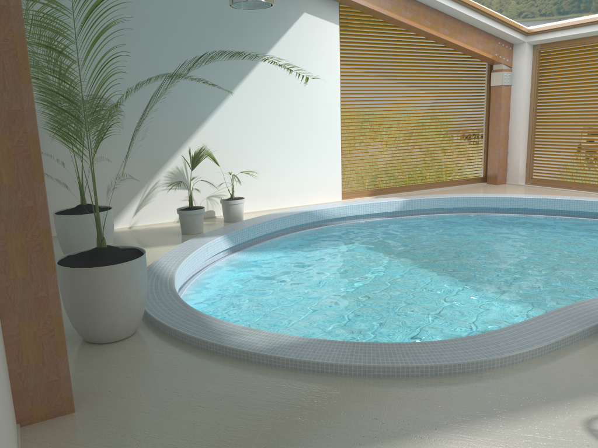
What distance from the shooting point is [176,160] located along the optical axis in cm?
843

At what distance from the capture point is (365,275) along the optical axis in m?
6.29

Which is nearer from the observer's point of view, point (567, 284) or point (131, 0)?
point (567, 284)

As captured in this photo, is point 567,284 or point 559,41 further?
point 559,41

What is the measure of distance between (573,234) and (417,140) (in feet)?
30.8

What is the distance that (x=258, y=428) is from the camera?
9.27 ft

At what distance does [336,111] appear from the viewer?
9.73m

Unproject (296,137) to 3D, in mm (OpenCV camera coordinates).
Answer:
(-37, -1566, 9418)

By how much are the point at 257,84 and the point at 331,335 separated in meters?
5.54

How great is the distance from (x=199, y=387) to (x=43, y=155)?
5574 millimetres

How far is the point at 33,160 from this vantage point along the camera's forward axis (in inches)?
107

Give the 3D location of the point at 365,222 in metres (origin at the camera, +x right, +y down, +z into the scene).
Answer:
(1.21, -0.03, 9.38)

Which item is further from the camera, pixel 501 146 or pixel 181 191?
pixel 501 146

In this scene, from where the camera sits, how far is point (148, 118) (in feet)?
26.6

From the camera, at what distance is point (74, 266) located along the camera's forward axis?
12.6 ft

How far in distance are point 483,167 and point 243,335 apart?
10.1 metres

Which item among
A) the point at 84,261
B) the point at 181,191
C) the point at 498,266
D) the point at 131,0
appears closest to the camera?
the point at 84,261

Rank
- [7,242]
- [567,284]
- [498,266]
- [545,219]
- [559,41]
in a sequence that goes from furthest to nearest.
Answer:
[559,41] → [545,219] → [498,266] → [567,284] → [7,242]

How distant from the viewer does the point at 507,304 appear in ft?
17.1

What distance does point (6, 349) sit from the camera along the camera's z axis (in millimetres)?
2802

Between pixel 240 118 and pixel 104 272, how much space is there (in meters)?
5.56

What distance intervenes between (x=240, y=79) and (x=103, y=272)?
5.73 metres

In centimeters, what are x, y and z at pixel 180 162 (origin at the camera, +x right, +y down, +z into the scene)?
(-193, -101, 846)
